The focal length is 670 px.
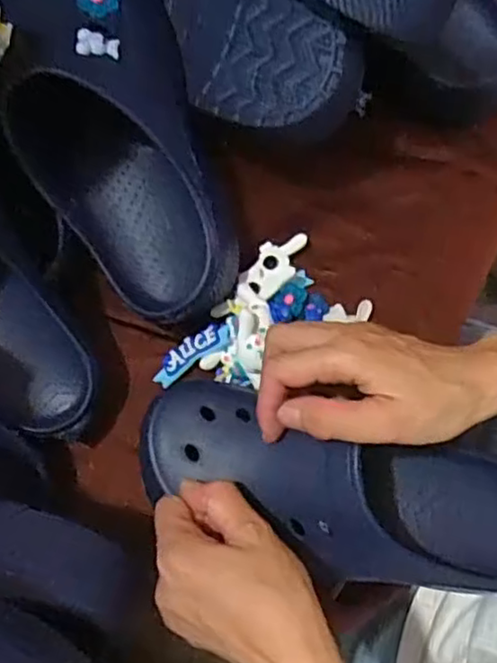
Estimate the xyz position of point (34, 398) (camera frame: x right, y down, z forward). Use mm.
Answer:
(-142, 45, 443)

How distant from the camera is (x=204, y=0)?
469mm

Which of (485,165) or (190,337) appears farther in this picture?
(485,165)

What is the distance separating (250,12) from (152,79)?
0.077m

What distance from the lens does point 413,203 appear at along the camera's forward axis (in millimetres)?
514

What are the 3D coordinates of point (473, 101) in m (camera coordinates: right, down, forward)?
(0.169, -0.172, 0.511)

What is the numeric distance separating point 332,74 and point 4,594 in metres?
0.340

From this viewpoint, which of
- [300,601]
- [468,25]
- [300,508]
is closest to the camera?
[300,601]

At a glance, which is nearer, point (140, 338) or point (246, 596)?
point (246, 596)

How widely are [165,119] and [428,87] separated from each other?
0.669 ft

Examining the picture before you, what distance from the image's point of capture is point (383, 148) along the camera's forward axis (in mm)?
516

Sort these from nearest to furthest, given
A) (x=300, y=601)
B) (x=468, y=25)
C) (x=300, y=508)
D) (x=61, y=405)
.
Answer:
(x=300, y=601)
(x=300, y=508)
(x=61, y=405)
(x=468, y=25)

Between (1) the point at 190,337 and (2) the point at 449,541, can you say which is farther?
(1) the point at 190,337

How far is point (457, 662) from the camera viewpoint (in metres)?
0.472

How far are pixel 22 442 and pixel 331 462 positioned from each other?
20.7cm

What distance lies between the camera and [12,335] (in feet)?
1.490

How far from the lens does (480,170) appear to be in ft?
1.715

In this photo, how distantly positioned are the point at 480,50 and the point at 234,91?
193 mm

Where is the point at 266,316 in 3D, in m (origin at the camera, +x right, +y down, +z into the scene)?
(0.012, -0.010, 0.456)

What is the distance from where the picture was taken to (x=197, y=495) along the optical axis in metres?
0.361

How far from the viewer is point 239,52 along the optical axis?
0.449m

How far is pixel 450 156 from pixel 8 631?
0.441 meters

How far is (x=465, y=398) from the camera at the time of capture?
335 mm
